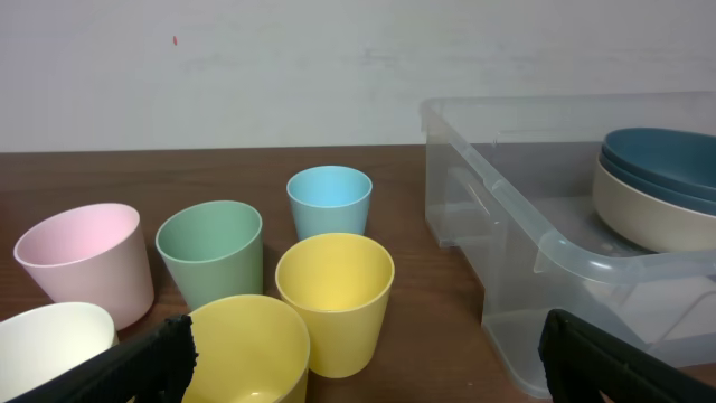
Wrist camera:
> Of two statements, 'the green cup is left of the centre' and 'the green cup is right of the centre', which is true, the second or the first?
The first.
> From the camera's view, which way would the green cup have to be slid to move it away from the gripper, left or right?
Left.
